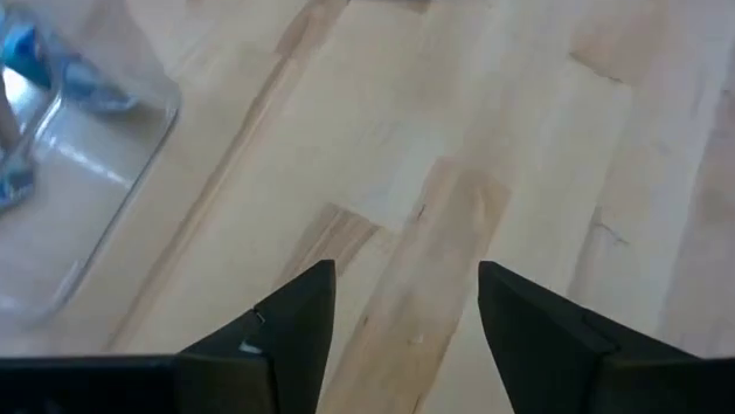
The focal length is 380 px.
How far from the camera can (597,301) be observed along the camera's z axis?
183 mm

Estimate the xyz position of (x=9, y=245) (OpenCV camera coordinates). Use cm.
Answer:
(-17.4, 1.9, 18.5)

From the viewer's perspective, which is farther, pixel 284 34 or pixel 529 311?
pixel 284 34

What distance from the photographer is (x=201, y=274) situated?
0.184m

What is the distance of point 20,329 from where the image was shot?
0.175 meters

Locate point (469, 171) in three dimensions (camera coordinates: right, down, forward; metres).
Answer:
(0.054, -0.019, 0.201)

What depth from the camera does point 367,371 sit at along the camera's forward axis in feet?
0.571

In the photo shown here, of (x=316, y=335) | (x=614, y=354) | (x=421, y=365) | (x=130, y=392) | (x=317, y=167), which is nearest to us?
(x=130, y=392)

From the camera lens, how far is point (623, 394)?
5.2 centimetres

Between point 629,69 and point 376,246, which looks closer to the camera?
point 376,246

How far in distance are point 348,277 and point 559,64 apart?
0.172 metres

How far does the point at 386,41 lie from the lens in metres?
0.220

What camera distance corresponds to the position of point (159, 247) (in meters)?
0.187

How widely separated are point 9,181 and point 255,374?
8.31 inches

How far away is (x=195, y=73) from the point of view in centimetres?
21.2

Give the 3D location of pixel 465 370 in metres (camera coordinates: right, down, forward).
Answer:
(0.046, 0.076, 0.175)

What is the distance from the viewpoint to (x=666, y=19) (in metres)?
0.230

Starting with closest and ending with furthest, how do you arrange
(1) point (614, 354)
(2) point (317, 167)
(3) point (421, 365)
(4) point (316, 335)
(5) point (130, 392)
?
(5) point (130, 392), (1) point (614, 354), (4) point (316, 335), (3) point (421, 365), (2) point (317, 167)

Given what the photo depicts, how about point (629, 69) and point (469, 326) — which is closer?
point (469, 326)

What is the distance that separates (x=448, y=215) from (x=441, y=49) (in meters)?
0.099

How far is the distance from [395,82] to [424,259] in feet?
0.329

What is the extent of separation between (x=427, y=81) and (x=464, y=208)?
7.6 centimetres

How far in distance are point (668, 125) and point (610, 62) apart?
1.92 inches
